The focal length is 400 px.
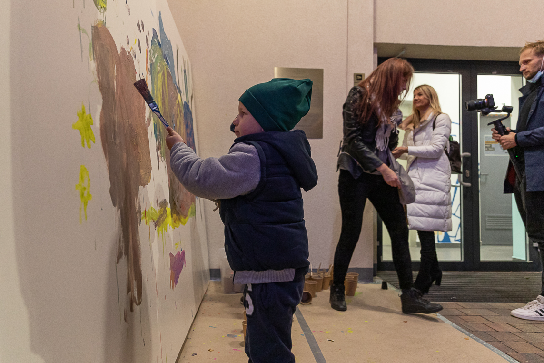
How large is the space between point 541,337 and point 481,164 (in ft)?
7.46

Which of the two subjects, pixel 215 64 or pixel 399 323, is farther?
pixel 215 64

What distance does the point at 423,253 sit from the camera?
2.69 meters

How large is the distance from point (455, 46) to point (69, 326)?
381 cm

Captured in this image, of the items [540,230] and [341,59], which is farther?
[341,59]

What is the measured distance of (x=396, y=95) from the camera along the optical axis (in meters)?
2.33

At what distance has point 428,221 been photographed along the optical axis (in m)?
2.75

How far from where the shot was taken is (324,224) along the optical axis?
3.42m

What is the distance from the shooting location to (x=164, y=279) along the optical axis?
1.51 metres

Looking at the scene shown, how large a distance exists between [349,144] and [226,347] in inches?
52.3

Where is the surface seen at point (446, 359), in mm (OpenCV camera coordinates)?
(764, 777, 1728)

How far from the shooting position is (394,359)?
172 cm

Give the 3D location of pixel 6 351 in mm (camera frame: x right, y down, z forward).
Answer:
(-383, 246, 577)

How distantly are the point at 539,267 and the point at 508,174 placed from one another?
6.17ft

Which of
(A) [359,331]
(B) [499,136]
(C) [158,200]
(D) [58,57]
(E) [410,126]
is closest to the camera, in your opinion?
(D) [58,57]

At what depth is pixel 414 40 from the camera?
3.52 metres

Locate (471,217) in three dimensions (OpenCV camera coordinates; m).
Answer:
(1.97, 0.36, 3.89)

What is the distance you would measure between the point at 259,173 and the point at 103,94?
452 mm

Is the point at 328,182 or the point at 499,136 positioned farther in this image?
the point at 328,182

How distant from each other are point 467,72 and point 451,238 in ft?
5.49

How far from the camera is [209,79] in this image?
3.36m

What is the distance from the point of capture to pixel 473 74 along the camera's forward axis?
393cm

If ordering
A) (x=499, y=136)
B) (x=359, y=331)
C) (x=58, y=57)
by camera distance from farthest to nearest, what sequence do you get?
(x=499, y=136) → (x=359, y=331) → (x=58, y=57)
